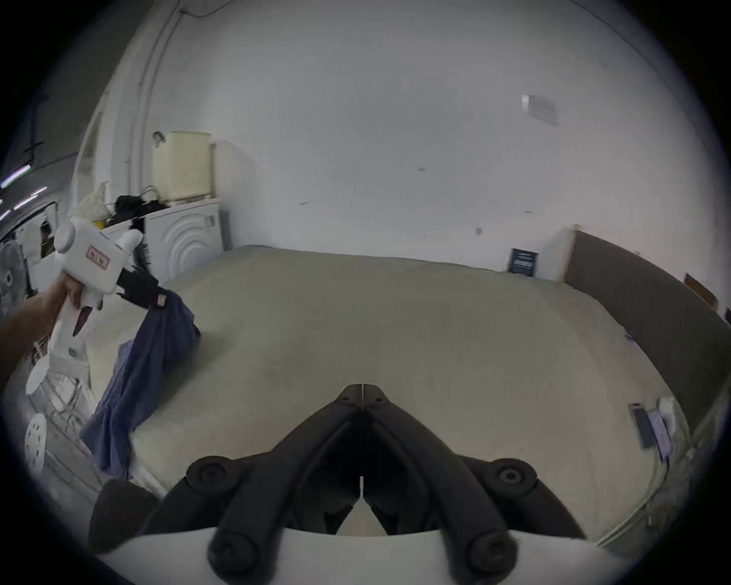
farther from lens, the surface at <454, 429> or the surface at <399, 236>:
the surface at <399, 236>
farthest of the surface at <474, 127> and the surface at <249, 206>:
the surface at <249, 206>
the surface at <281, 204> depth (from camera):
1169 mm
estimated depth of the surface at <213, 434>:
233 mm
